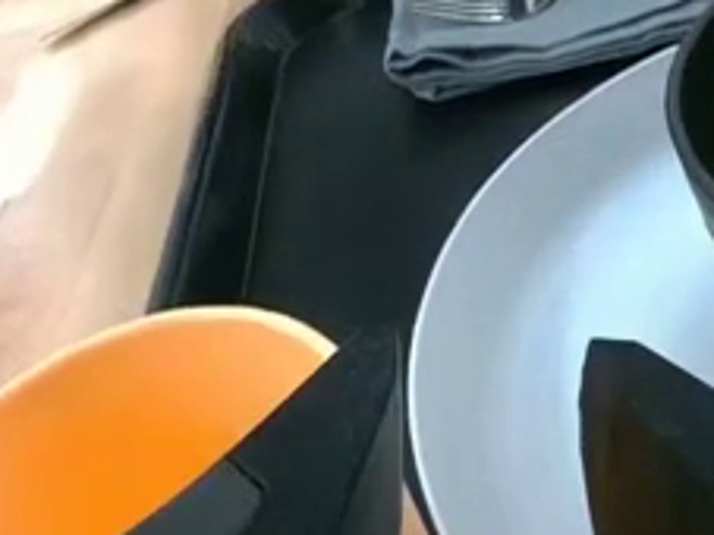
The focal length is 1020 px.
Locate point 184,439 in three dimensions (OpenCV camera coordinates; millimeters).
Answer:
(-32, 32, 197)

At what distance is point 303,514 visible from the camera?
0.068 metres

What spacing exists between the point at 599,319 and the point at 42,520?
137 millimetres

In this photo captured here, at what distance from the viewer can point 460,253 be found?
262 millimetres

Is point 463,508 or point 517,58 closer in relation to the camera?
point 463,508

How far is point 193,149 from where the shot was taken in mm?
395

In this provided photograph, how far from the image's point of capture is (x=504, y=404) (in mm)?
230

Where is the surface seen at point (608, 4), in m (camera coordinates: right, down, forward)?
(0.096, -0.101, 0.380)

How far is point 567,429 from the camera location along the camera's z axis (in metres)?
0.226

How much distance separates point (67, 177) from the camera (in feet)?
1.475

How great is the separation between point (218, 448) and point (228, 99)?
24.9cm

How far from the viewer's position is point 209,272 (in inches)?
13.45

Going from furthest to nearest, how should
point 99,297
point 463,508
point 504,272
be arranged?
point 99,297 → point 504,272 → point 463,508

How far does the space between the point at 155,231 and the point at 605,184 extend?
182 mm

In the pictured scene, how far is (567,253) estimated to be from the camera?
0.269 meters

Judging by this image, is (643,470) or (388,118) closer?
(643,470)

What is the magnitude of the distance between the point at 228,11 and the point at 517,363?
1.160 feet

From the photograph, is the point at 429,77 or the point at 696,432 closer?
the point at 696,432

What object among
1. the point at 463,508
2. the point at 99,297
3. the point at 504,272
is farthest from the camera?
the point at 99,297

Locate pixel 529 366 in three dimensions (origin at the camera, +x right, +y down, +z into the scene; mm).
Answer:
(41, 23, 241)

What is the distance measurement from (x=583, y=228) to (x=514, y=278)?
0.093ft

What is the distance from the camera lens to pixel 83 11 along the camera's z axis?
0.609m

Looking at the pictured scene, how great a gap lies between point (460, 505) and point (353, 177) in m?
0.184
